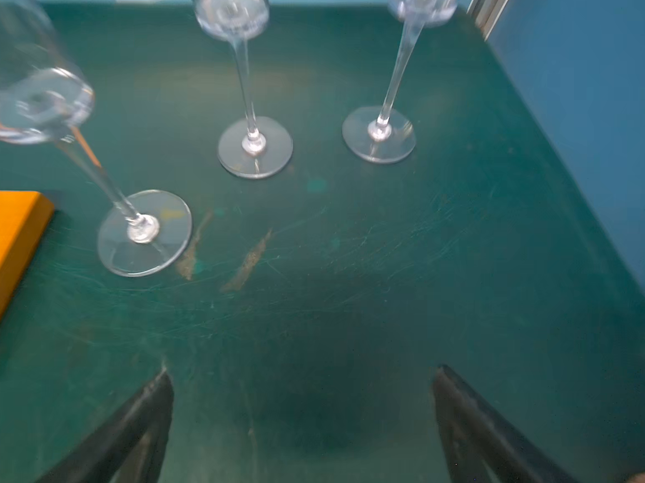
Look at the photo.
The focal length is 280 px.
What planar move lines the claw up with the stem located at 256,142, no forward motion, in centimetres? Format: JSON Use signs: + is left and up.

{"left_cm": 4, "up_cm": 4}

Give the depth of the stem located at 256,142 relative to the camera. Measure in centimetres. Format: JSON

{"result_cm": 26}

